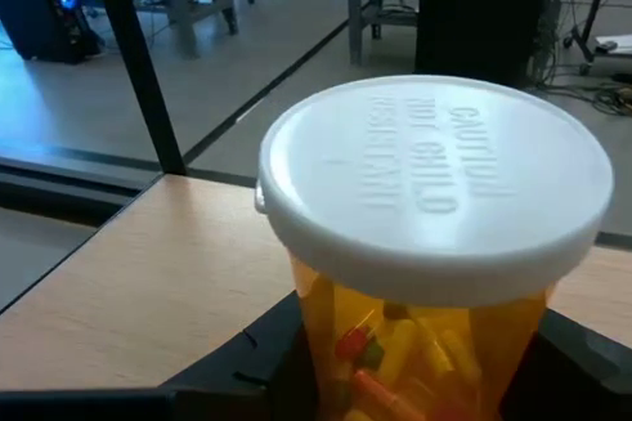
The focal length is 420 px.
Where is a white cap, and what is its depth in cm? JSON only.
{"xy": [438, 179], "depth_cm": 4.5}
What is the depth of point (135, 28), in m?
0.14
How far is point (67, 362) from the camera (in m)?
0.10
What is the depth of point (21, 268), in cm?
18.2
